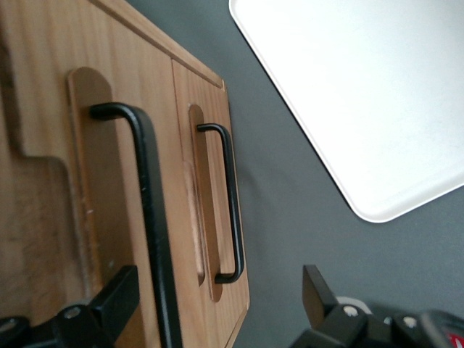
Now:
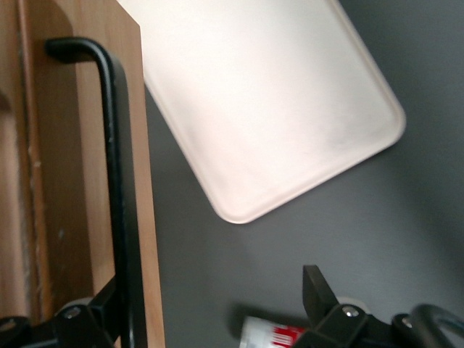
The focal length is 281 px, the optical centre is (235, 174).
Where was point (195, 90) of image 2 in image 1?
[325, 88]
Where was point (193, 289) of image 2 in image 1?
hidden
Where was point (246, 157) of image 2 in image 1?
[385, 154]
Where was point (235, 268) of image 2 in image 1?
[374, 268]
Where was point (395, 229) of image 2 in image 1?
out of view
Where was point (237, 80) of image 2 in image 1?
[373, 73]
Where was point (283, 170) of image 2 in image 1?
[428, 165]
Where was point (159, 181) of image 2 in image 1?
[288, 182]
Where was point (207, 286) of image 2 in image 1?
[343, 286]
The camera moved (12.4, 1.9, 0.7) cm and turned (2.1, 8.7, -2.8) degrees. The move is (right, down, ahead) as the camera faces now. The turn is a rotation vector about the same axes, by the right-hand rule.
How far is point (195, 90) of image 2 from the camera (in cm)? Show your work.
In image 1: (325, 88)
Lens distortion: small
With the camera's turn undone = (325, 88) rotated by (-2.1, -8.7, 2.8) degrees = (283, 105)
Parallax in x = 283 − 195 = 88 px
Pixels from centre = 283 − 235 = 48 px
Depth = (focal length × move right − pixels from centre × move ahead) / parallax = (281 × 12.4 − 48 × 0.7) / 88 = (3484.4 − 33.6) / 88 = 3450.8 / 88 = 39.2 cm
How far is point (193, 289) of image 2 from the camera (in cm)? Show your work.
In image 1: hidden, so can't triangulate
Estimated depth ≈ 40.1 cm
